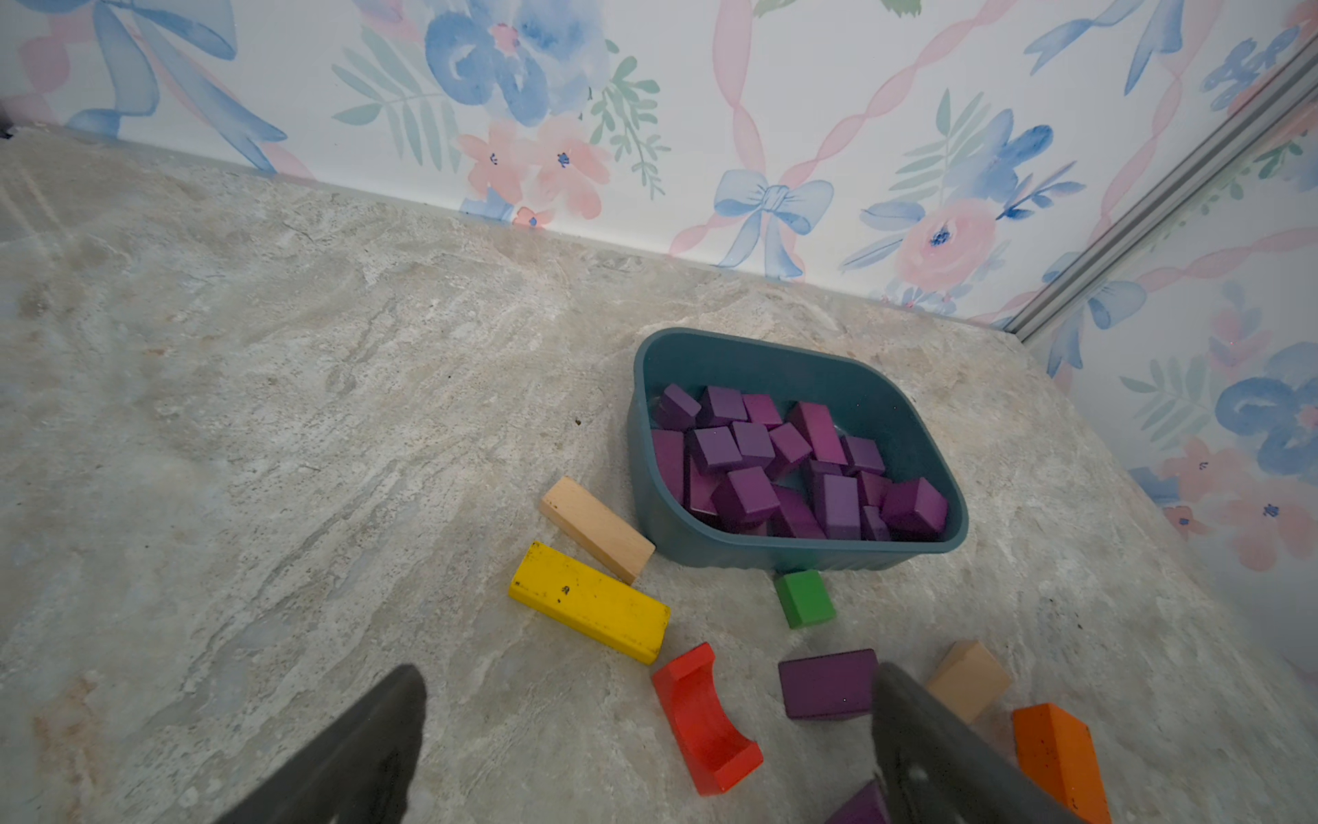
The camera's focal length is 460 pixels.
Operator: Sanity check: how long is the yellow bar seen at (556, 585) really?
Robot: about 8.9 centimeters
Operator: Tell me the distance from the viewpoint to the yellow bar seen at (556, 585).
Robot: about 25.9 centimeters
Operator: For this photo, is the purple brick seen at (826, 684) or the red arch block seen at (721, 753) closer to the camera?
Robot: the red arch block
